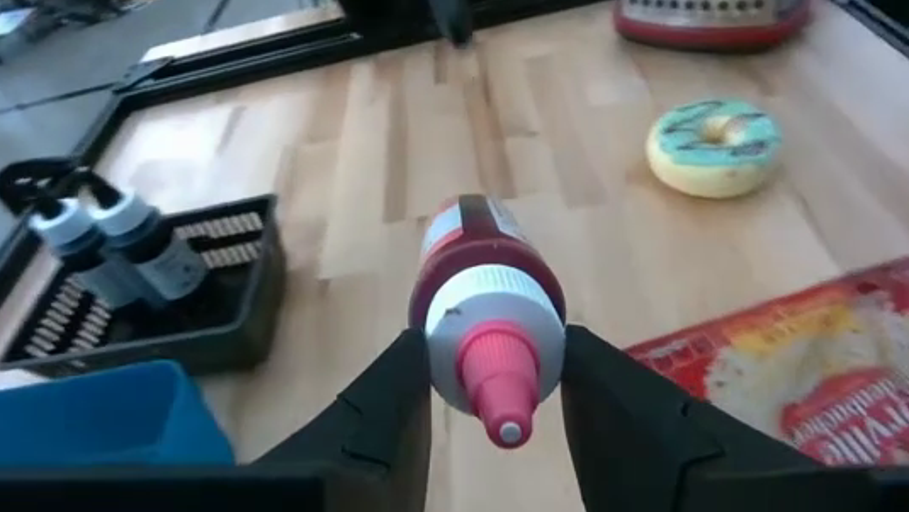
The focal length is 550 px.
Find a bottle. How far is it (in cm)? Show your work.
Location: (145, 240)
Edges: (86, 177), (194, 295)
Size in pixels = √((194 - 86)² + (295 - 177)²) = 160 px
Physical size ≈ 9.6 cm
Depth = focal length · physical size / size in pixels = 550 · 9.6 / 160 = 33.0 cm
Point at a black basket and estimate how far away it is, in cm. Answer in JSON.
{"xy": [231, 342], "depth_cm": 30.5}
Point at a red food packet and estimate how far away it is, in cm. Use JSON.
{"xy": [843, 366], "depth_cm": 24.5}
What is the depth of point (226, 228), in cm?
37.8
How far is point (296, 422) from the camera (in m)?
0.30
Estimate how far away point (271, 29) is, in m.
0.71
